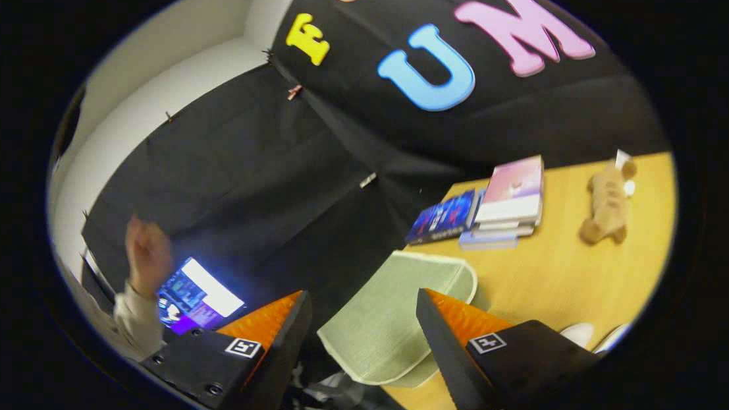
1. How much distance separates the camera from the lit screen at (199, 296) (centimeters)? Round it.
59 cm
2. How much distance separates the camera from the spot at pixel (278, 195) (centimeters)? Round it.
102 cm
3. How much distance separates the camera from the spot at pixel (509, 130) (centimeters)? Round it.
56 cm
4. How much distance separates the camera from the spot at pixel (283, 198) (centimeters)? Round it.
102 cm
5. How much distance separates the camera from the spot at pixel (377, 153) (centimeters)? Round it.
114 cm
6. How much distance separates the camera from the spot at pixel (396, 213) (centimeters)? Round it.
118 cm
